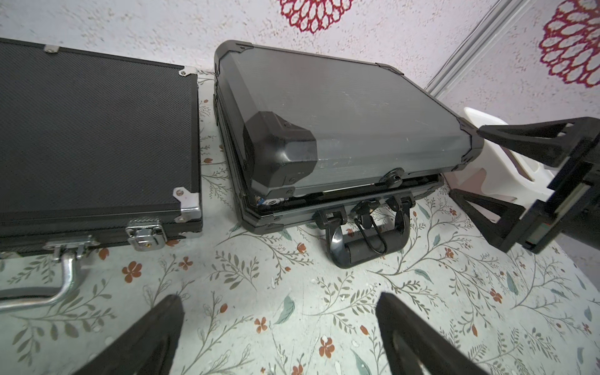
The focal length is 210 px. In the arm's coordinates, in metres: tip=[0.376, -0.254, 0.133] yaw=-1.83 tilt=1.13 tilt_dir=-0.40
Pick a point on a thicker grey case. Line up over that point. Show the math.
Thicker grey case: at (341, 107)
Going straight down, the gripper lands at: (247, 328)
Gap right in the image ≈ 0.058 m
Gap up in the image ≈ 0.165 m
Image right, in the arm's axes = (cos(yaw), sin(yaw)) = (cos(-1.83), sin(-1.83)) = (-0.256, -0.967)
Image up, in the arm's axes = (-sin(yaw), cos(yaw)) = (0.967, -0.256)
Move = gap right × image right + gap up × image up = 0.058 × (-0.256, -0.967) + 0.165 × (0.967, -0.256) = (0.145, -0.098) m
Target = tip + move = (0.376, -0.254) + (0.145, -0.098) = (0.521, -0.352) m
Length of the move = √(0.145² + (-0.098)²) = 0.175 m
Lined up before the move (within 0.02 m)? 0.175 ≥ 0.02, so no
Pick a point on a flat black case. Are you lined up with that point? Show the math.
Flat black case: at (97, 130)
Going straight down, the gripper lands at: (247, 328)
Gap right in the image ≈ -0.158 m
Gap up in the image ≈ 0.136 m
Image right, in the arm's axes = (cos(yaw), sin(yaw)) = (cos(-1.83), sin(-1.83)) = (-0.256, -0.967)
Image up, in the arm's axes = (-sin(yaw), cos(yaw)) = (0.967, -0.256)
Move = gap right × image right + gap up × image up = -0.158 × (-0.256, -0.967) + 0.136 × (0.967, -0.256) = (0.172, 0.118) m
Target = tip + move = (0.376, -0.254) + (0.172, 0.118) = (0.548, -0.136) m
Length of the move = √(0.172² + 0.118²) = 0.209 m
Lined up (within 0.02 m)? 0.209 ≥ 0.02, so no
